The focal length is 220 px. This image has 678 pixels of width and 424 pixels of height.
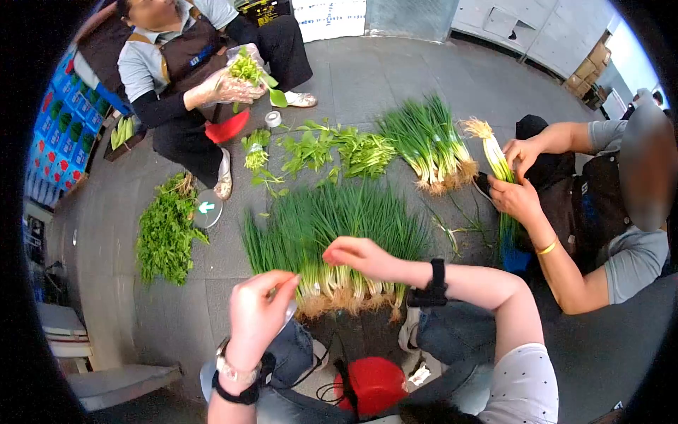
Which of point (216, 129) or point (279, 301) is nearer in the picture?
point (279, 301)

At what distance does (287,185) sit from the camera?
2.676ft

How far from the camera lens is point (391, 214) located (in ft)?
2.555

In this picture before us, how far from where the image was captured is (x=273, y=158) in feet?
2.809

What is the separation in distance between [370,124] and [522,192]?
72.0cm

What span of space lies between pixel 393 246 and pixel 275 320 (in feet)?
1.904

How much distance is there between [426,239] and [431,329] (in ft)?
1.184

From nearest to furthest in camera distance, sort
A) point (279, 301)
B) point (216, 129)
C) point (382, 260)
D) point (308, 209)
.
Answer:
1. point (279, 301)
2. point (382, 260)
3. point (308, 209)
4. point (216, 129)

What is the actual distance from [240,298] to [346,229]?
0.481m

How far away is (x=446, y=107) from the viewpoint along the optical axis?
0.919 m

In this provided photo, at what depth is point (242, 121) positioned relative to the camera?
2.970 ft

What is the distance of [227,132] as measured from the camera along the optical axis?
0.854 m

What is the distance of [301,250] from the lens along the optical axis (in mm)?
663

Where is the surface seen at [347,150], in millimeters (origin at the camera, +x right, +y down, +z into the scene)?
(-30, -254, 805)

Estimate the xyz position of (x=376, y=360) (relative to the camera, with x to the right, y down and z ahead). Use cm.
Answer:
(7.0, 47.0, 60.0)

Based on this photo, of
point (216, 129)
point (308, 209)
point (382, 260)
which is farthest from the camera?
point (216, 129)

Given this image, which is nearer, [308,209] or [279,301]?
[279,301]

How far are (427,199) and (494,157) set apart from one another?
1.515ft

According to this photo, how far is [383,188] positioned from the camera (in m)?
0.812

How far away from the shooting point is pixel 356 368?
1.846ft

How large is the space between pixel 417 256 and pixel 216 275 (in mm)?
791

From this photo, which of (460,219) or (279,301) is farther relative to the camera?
(460,219)

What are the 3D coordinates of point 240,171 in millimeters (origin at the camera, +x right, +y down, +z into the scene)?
(-496, -198, 837)
